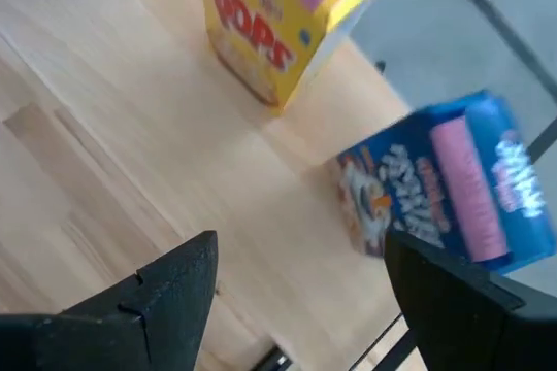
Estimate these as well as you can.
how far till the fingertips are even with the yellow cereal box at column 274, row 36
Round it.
About 0.08 metres.
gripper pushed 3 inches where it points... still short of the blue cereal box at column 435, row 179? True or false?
False.
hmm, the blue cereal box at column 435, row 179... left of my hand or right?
right
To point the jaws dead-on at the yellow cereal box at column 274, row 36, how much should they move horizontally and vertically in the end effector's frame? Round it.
You'd move 0.01 metres left and 0.07 metres up.
